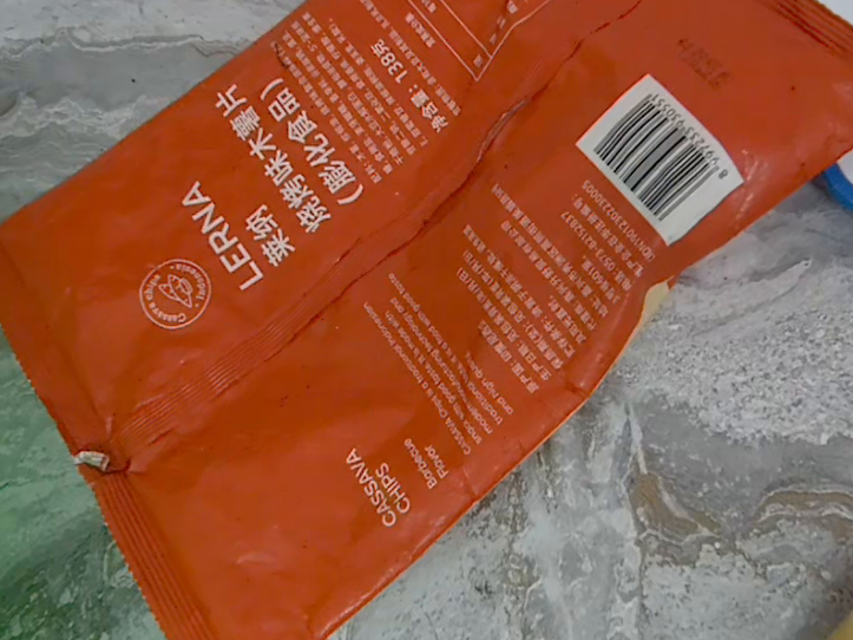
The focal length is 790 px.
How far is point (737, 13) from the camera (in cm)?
27.1
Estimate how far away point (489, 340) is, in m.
0.266
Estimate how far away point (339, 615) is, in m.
0.255
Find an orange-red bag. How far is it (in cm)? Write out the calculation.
Position in the image: (314, 305)
Endpoints: (249, 48), (573, 409)
Apparent size = sqrt((573 - 249)^2 + (409 - 48)^2) = 485 px
True size: about 18.7 cm
Depth = focal length * true size / apparent size = 790 * 18.7 / 485 = 30.5 cm
